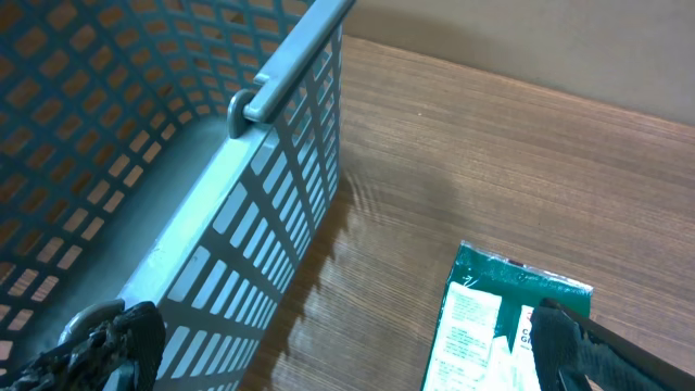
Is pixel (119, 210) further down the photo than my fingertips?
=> no
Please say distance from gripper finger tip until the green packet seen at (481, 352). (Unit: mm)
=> 291 mm
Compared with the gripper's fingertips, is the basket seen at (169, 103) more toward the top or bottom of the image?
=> top
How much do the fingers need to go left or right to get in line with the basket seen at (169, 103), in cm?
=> left 22.4 cm
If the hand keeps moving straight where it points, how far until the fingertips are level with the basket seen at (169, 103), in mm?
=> 373 mm
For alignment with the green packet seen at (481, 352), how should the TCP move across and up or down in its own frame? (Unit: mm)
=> right 126 mm, down 206 mm
